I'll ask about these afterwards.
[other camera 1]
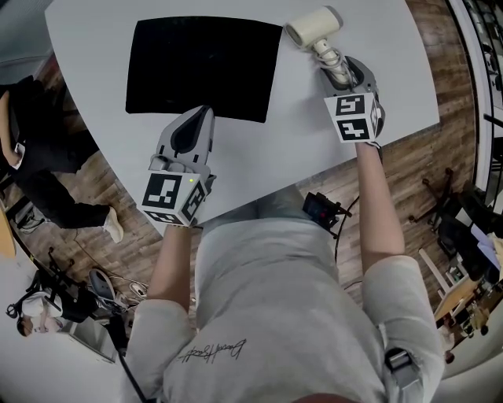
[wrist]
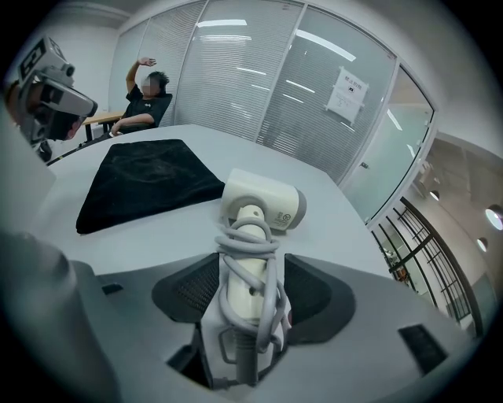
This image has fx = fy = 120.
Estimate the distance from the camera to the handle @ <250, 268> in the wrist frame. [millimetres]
Roughly 85 mm.
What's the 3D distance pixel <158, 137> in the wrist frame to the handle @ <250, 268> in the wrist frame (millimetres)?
Roughly 542 mm.
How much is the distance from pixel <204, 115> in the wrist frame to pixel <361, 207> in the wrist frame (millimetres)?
Roughly 2228 mm.
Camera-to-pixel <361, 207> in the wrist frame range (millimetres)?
Roughly 1255 mm.
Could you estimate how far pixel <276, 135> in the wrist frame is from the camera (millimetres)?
Roughly 1072 mm.
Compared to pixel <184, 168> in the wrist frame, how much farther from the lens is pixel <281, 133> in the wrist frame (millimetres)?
Roughly 813 mm.
